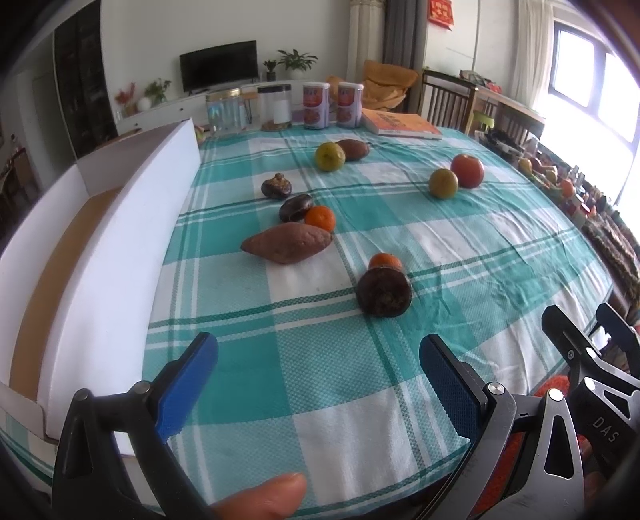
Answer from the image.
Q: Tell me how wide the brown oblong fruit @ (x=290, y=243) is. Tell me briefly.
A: Somewhere near 0.039 metres.
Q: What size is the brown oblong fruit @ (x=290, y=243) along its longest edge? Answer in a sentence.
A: It's 0.075 metres long.
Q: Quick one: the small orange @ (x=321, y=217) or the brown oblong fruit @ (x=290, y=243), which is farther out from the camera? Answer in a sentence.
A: The small orange is further.
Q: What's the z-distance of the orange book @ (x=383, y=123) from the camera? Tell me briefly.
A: 0.535 metres, roughly.
